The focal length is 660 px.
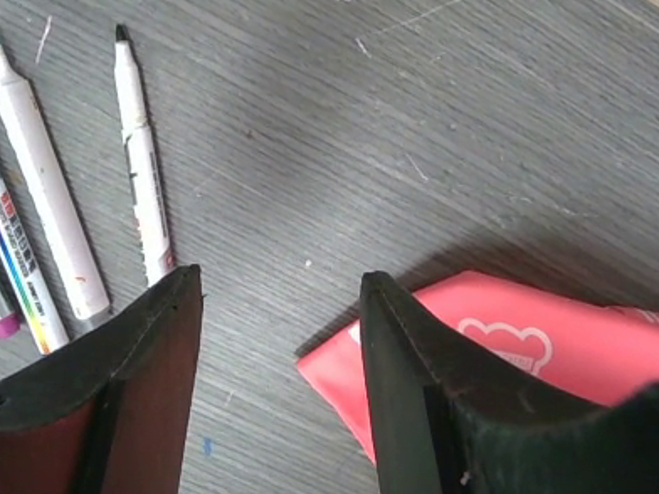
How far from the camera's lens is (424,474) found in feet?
0.27

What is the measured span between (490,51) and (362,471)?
172mm

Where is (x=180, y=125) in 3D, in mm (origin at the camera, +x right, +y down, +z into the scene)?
(-53, -43, 230)

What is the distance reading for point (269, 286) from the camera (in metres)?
0.25

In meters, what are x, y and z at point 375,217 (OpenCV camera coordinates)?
(0.017, -0.011, 0.247)

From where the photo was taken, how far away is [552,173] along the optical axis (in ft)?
0.82

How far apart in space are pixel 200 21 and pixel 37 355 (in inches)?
5.50

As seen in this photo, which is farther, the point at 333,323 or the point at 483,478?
the point at 333,323

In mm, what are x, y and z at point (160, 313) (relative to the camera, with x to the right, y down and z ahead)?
(-29, 11, 111)

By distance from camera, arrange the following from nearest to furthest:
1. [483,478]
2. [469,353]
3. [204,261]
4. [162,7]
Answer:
[483,478]
[469,353]
[162,7]
[204,261]

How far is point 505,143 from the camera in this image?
0.801ft

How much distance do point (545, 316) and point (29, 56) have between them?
0.20 m

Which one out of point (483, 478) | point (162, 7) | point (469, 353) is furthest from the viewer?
point (162, 7)

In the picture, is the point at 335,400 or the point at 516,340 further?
the point at 335,400

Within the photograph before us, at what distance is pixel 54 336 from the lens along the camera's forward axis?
0.24 m

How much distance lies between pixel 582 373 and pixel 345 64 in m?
0.13

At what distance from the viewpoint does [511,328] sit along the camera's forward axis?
0.23 m

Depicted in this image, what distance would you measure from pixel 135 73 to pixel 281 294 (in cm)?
9.7

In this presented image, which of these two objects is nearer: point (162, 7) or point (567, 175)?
point (162, 7)

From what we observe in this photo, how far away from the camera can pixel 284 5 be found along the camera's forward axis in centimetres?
22.2

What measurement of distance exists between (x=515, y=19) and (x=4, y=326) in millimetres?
214

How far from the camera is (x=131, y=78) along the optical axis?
21.8cm

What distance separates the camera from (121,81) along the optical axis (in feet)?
0.71
